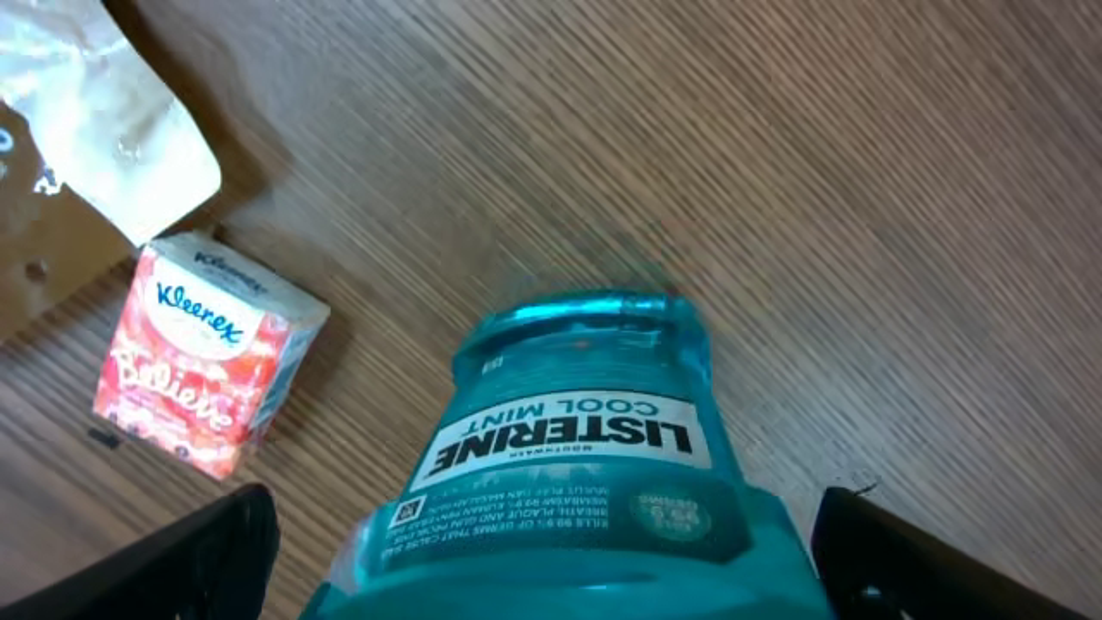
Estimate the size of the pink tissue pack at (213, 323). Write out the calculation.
Actual size ~ 7.1 cm
Edges: (151, 441), (248, 259)
Size in the image = sqrt((248 - 151)**2 + (441 - 259)**2) = 206 px
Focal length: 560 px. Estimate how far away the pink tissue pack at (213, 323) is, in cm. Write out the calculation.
Depth = focal length * actual size / size in the image = 560 * 7.1 / 206 = 19.3 cm
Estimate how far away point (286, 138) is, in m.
0.183
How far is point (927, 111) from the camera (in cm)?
16.3
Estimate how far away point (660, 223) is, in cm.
18.0
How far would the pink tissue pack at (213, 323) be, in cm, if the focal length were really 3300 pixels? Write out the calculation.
Depth = focal length * actual size / size in the image = 3300 * 7.1 / 206 = 113.7 cm
